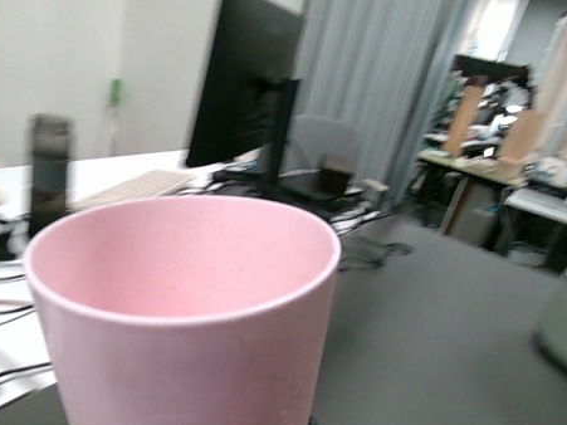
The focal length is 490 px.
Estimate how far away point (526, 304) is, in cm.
102.4
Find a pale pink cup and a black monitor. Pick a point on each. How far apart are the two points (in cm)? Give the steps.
Pale pink cup: pixel (182, 306), depth ≈ 14.9 cm
Black monitor: pixel (249, 88), depth ≈ 99.5 cm
Difference in the image plane ≈ 39.8 cm
Depth difference = 99.5 - 14.9 = 84.6 cm
Straight-line distance = √(difference in the image plane² + depth difference²) = √(39.8² + 84.6²) = 93.5 cm
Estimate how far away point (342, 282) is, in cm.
93.6
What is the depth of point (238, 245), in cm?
14.2
